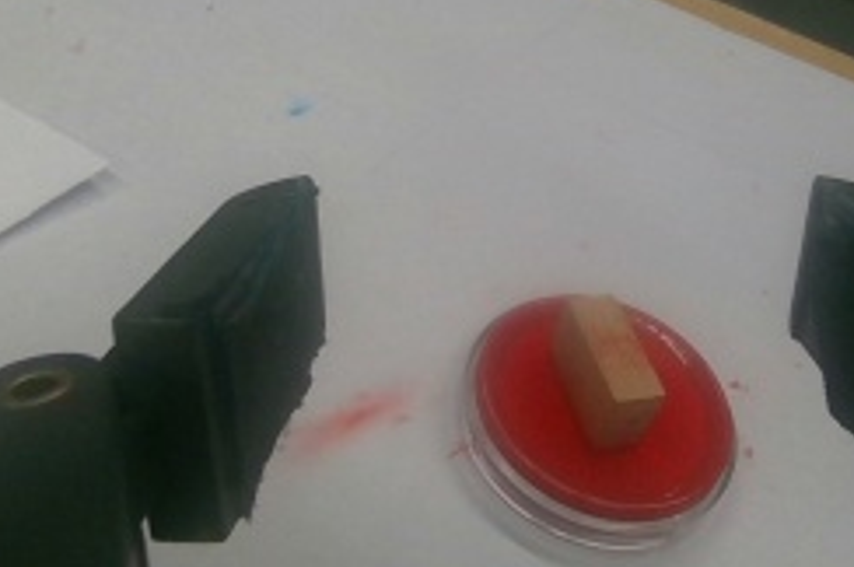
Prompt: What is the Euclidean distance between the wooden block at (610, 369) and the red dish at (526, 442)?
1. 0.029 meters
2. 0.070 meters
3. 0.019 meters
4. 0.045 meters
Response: 1

